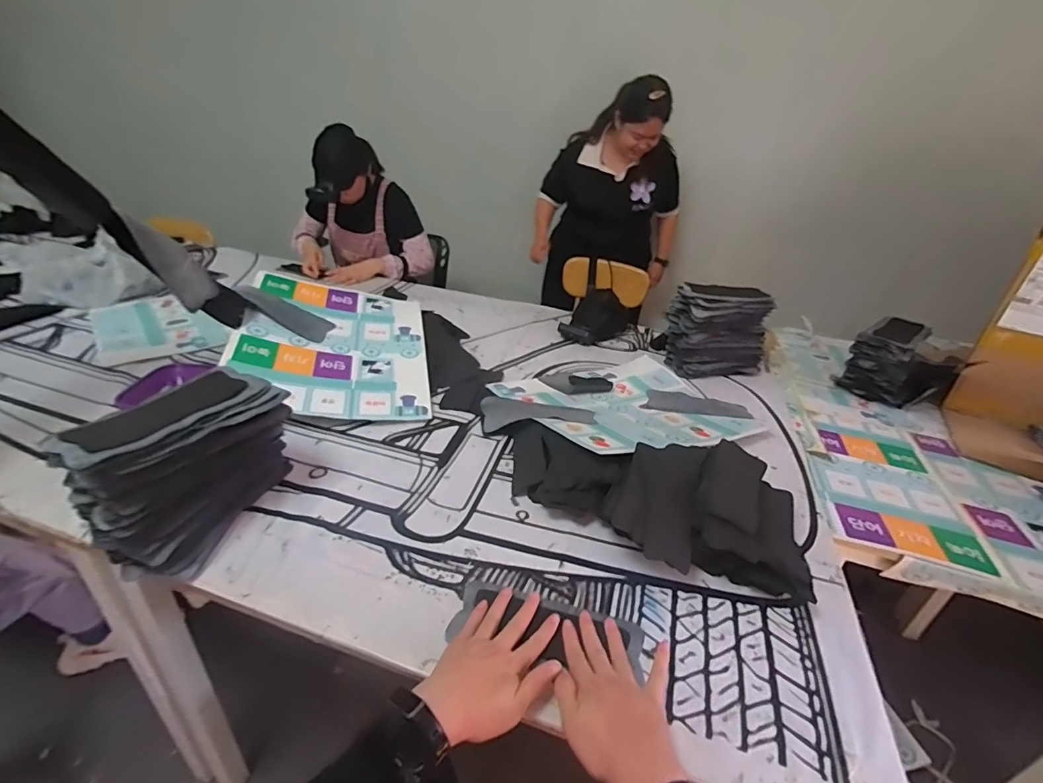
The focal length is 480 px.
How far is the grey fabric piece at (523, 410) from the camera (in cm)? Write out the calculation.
Endpoints: (482, 424), (593, 412)
True size: about 21.9 cm
Size in pixels = sqrt((593 - 482)^2 + (424 - 412)^2) = 112 px
Distance = focal length * true size / size in pixels = 480 * 21.9 / 112 = 93.9 cm
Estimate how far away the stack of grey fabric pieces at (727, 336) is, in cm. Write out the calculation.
Endpoints: (668, 308), (774, 308)
True size: about 26.6 cm
Size in pixels = 774 - 668 = 106 px
Distance = focal length * true size / size in pixels = 480 * 26.6 / 106 = 120.5 cm
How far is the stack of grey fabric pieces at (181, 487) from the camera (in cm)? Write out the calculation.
Endpoints: (69, 502), (289, 410)
True size: about 32.1 cm
Size in pixels = sqrt((289 - 69)^2 + (502 - 410)^2) = 238 px
Distance = focal length * true size / size in pixels = 480 * 32.1 / 238 = 64.7 cm
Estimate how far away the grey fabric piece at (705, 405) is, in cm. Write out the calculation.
Endpoints: (644, 404), (753, 416)
True size: about 24.6 cm
Size in pixels = sqrt((753 - 644)^2 + (416 - 404)^2) = 110 px
Distance = focal length * true size / size in pixels = 480 * 24.6 / 110 = 107.3 cm
